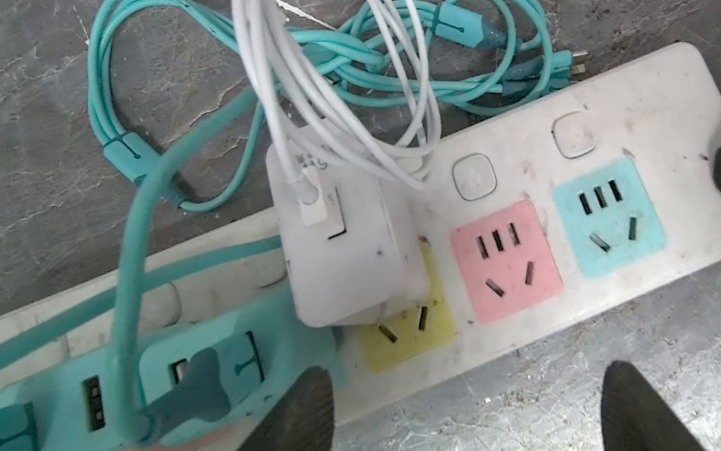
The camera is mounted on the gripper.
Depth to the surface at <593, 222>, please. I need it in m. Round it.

Depth: 0.16 m.

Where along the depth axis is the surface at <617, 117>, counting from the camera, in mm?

The surface at <617, 117> sits about 157 mm away.

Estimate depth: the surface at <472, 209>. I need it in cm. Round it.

Maybe 17 cm.

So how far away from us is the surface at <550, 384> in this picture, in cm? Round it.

Around 19 cm.

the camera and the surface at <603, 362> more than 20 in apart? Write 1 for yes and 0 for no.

0

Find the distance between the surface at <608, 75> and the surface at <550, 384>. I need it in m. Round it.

Close to 0.12 m.

